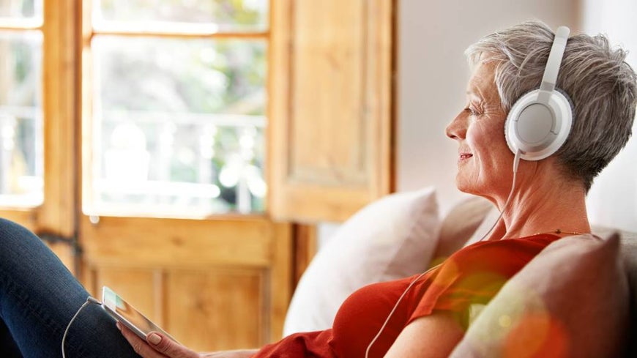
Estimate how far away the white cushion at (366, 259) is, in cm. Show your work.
Edges: (287, 312), (440, 220)
Actual span ≈ 28.9 cm
Apparent span = √((440 - 287)² + (312 - 220)²) = 179 px
Focal length ≈ 1590 px
Depth = focal length · actual span / apparent span = 1590 · 28.9 / 179 = 256.7 cm
